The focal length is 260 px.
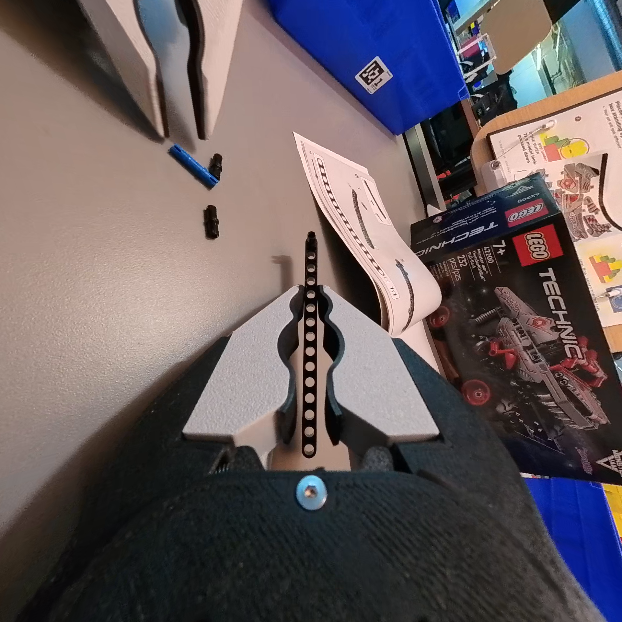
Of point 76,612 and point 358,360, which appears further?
point 358,360

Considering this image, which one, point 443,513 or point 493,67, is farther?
point 493,67

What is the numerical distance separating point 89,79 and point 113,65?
0.053 feet

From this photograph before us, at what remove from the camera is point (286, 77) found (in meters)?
0.22

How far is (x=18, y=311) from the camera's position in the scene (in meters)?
0.08

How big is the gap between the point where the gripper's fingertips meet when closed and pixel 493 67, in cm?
204.9

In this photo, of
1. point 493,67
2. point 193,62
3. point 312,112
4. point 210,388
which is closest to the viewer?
point 210,388

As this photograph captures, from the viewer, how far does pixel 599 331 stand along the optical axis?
0.23 metres

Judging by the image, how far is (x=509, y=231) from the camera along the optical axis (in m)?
0.25

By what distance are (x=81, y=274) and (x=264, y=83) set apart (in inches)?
7.75

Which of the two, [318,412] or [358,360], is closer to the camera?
[358,360]

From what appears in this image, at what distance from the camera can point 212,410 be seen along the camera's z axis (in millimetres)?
69

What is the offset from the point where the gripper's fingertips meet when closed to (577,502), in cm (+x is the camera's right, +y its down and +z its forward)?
(33.6, 25.6, 17.6)

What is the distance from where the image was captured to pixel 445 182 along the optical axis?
2.531 ft

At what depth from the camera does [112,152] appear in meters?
0.11

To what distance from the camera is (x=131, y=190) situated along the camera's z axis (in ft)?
0.36

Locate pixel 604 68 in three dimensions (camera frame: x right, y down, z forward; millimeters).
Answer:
(4852, -3996, 4306)

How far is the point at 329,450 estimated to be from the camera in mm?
153

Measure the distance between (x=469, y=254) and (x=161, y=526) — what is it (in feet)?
1.03

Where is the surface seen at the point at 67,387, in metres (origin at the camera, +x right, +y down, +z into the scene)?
(-0.076, 0.024, 0.081)

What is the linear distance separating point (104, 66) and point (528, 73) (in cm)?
746.5

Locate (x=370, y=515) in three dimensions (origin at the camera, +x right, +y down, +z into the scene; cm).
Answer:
(1.1, 3.7, 4.7)

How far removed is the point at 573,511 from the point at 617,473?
0.12 m

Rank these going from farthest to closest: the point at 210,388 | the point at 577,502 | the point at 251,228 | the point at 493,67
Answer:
the point at 493,67 > the point at 577,502 > the point at 251,228 > the point at 210,388

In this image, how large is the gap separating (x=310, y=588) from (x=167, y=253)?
4.64 inches

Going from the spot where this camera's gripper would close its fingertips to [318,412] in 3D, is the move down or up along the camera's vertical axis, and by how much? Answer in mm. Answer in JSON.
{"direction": "down", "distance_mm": 75}

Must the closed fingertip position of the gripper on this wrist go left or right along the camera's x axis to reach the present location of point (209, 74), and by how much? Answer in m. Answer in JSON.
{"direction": "left", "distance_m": 0.044}
